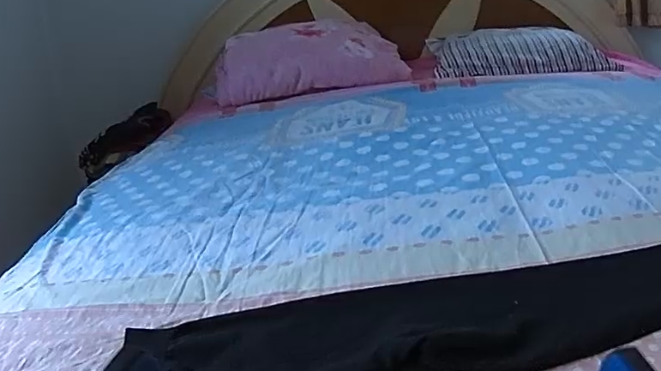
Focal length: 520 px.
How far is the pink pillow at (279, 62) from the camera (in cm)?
166.7
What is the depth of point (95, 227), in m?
0.82
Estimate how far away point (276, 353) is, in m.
0.48
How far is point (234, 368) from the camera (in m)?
0.47
